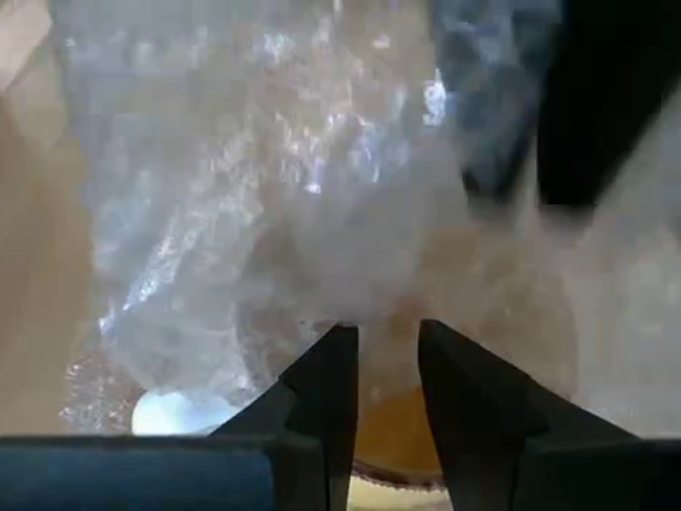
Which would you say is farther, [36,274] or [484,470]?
[36,274]

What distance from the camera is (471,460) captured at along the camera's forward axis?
0.236 feet

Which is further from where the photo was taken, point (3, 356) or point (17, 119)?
point (17, 119)

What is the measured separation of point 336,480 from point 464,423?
0.078 feet

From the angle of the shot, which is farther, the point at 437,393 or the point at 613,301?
the point at 613,301

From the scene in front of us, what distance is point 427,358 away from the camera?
0.094 m

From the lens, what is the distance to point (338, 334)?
3.75 inches

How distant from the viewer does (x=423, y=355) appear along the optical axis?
0.096 metres

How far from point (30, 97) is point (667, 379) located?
41.8 centimetres

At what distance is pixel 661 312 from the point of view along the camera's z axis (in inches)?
10.27

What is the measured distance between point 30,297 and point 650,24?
0.841ft

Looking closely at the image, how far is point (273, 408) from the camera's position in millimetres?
64

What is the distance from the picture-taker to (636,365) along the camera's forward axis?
23.8 cm

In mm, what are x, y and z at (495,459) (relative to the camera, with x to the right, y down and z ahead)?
(22, 28, 63)

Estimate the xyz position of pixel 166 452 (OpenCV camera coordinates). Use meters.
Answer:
(-0.013, 0.015, 0.034)

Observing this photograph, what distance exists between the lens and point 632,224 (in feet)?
0.977

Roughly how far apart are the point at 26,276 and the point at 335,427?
22.5 centimetres
